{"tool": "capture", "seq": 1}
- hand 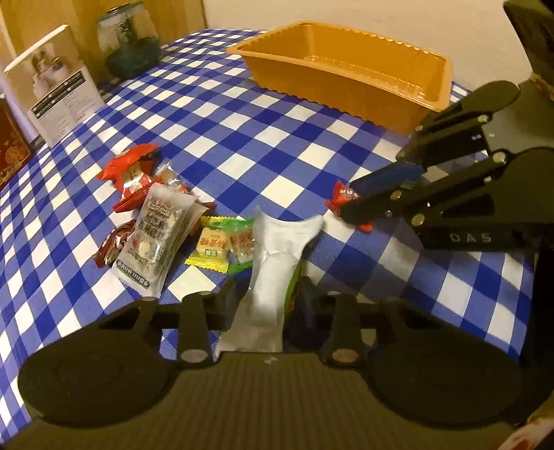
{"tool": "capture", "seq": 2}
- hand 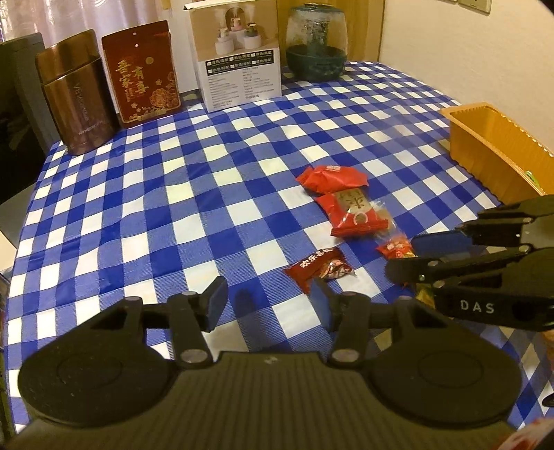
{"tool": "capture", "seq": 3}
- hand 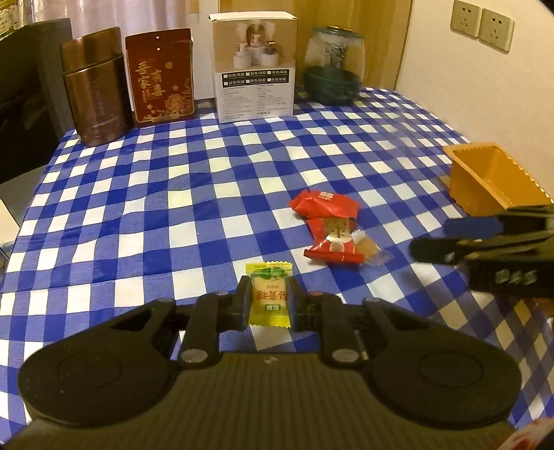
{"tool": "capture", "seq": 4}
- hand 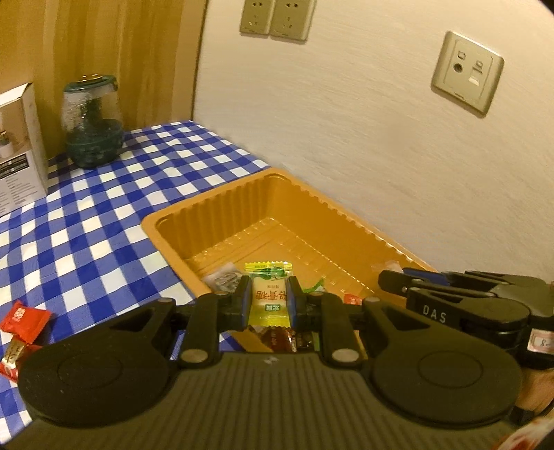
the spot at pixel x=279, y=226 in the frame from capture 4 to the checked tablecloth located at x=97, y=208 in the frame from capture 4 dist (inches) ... 11.0
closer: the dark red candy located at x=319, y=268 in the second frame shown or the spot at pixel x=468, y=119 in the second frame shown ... dark red candy located at x=319, y=268 in the second frame shown
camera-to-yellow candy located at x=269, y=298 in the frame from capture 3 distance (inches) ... 5.8
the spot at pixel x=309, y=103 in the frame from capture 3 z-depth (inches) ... 19.4
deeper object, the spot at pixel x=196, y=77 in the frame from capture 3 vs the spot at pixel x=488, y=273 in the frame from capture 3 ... spot at pixel x=196, y=77 in the frame from capture 3
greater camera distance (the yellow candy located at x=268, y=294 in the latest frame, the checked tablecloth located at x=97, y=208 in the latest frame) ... checked tablecloth
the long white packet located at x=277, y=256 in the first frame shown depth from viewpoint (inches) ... 6.2
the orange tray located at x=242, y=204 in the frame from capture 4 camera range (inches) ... 13.4
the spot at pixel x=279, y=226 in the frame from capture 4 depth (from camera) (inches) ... 14.7
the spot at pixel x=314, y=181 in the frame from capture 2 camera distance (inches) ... 9.7
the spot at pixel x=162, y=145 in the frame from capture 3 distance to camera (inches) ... 14.3
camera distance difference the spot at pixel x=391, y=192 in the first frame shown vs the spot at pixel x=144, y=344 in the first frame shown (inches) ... 3.1
